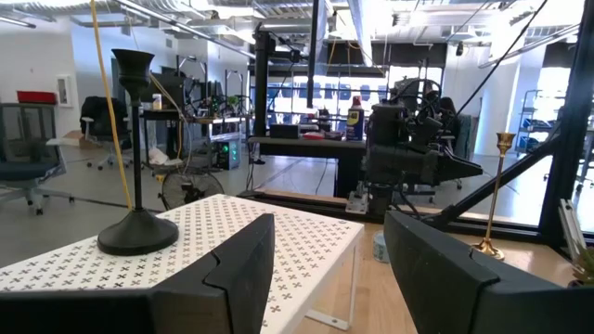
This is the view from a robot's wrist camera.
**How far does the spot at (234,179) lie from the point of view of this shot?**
419.9 centimeters.

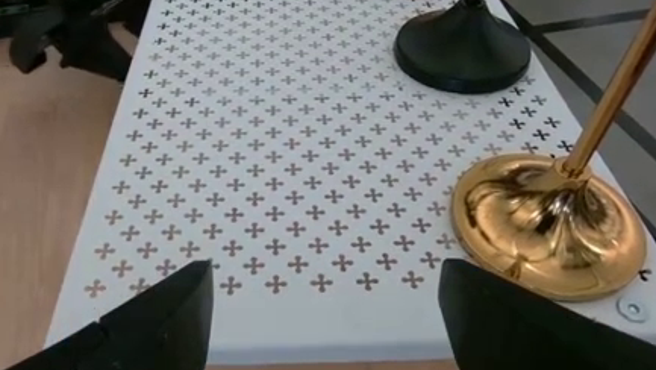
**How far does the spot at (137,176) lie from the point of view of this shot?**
20.1 centimeters.

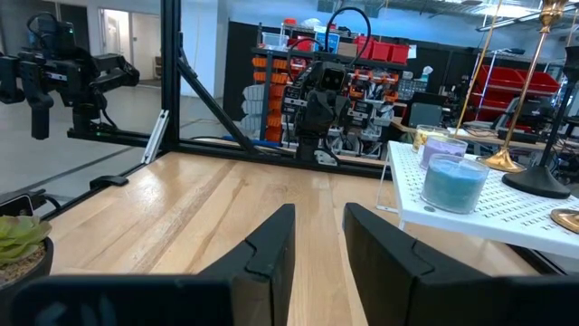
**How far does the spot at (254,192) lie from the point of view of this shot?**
59.3 centimeters.

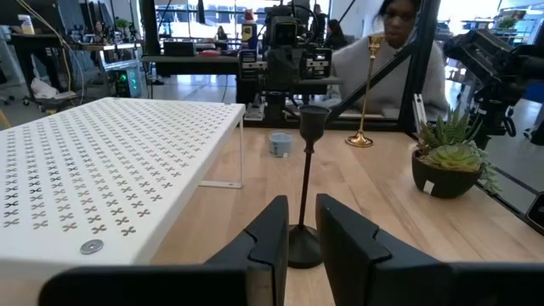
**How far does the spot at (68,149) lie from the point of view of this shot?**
23.1 centimeters.

